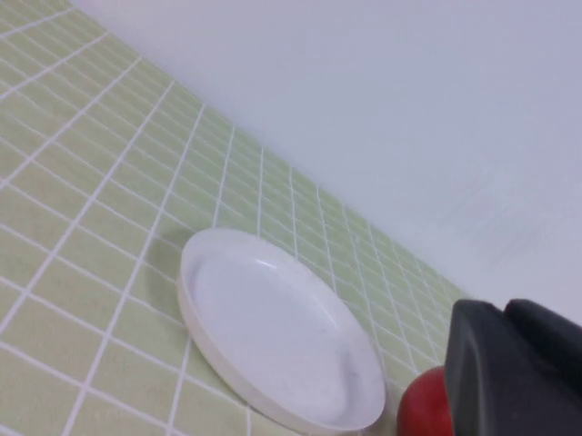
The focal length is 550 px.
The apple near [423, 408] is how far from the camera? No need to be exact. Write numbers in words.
sixteen inches
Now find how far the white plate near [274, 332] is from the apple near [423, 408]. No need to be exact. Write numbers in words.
five inches
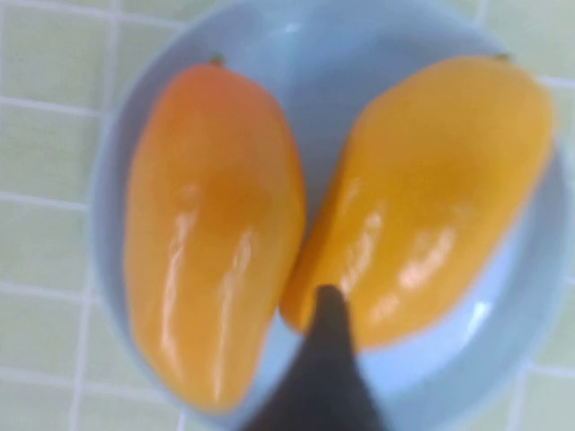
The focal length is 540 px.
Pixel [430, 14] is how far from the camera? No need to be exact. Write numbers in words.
nine inches
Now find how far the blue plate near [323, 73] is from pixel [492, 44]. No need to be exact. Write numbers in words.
three inches
